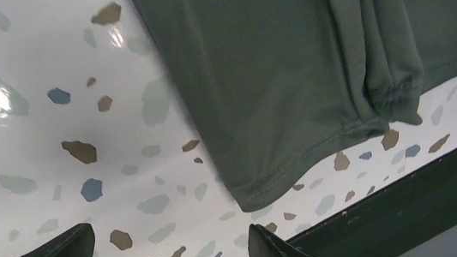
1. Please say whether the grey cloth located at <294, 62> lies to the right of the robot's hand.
Yep.
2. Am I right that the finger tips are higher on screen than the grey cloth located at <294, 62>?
Nope.
